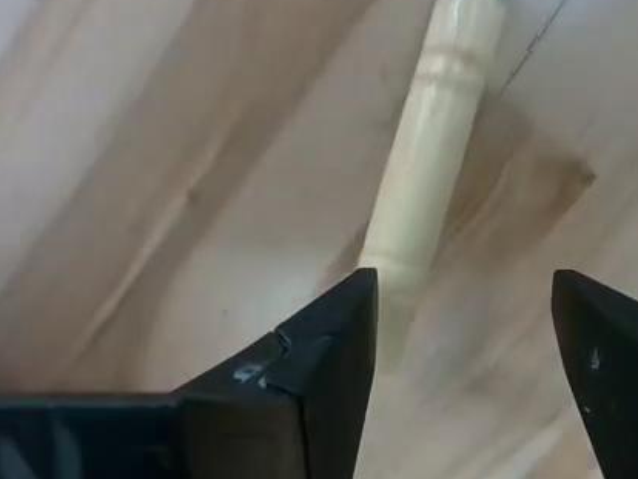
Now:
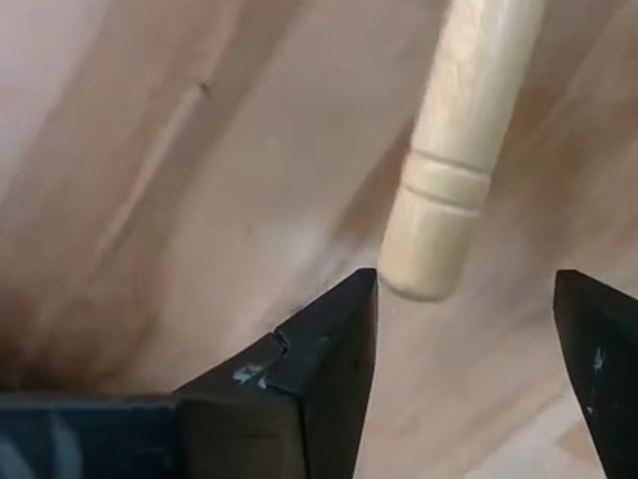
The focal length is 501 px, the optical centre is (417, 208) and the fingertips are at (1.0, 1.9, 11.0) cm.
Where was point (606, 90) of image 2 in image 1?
[519, 198]
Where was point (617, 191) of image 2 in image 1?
[536, 277]
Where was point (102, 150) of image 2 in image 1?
[98, 246]
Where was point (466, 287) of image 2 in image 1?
[414, 356]
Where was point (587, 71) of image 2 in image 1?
[503, 185]
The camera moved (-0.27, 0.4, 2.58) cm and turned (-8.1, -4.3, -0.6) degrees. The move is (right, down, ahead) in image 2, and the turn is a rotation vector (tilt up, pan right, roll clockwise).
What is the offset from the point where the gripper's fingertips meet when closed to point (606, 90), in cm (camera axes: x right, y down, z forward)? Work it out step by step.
Match in image 1: (519, 198)
Lens distortion: small
Without the rotation = (519, 198) rotated by (8.1, 4.3, 0.6) degrees = (561, 127)
Shift in x = 561 − 606 = -45 px
Pixels from centre = 561 − 417 = 144 px
Depth = (focal length × move right − pixels from centre × move ahead) / shift = (501 × (-0.27) − 144 × 2.58) / (-45) = (-135.27 − 371.52) / (-45) = -506.79 / (-45) = 11.3 cm
Right of the camera = (x − centre x) × depth / focal length = (606 − 417) × 11.3 / 501 = 4.3 cm
Down from the camera = (y − centre y) × depth / focal length = (90 − 208) × 11.3 / 501 = -2.7 cm
From the fingertips = (right, down, depth) − fingertips = (4.3, -2.7, 11.3) − (1.0, 1.9, 11.0) = (3.3, -4.6, 0.3) cm
Between the fingers? no
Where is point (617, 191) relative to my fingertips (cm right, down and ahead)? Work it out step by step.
Match in image 1: (536, 277)
Lens distortion: small
Without the rotation = (536, 277) rotated by (8.1, 4.3, 0.6) degrees = (575, 208)
Shift in x = 575 − 617 = -42 px
Pixels from centre = 575 − 417 = 158 px
Depth = (focal length × move right − pixels from centre × move ahead) / shift = (501 × (-0.27) − 158 × 2.58) / (-42) = (-135.27 − 407.64) / (-42) = -542.91 / (-42) = 12.9 cm
Right of the camera = (x − centre x) × depth / focal length = (617 − 417) × 12.9 / 501 = 5.1 cm
Down from the camera = (y − centre y) × depth / focal length = (191 − 208) × 12.9 / 501 = -0.4 cm
From the fingertips = (right, down, depth) − fingertips = (5.1, -0.4, 12.9) − (1.0, 1.9, 11.0) = (4.1, -2.3, 1.9) cm
Between the fingers? no
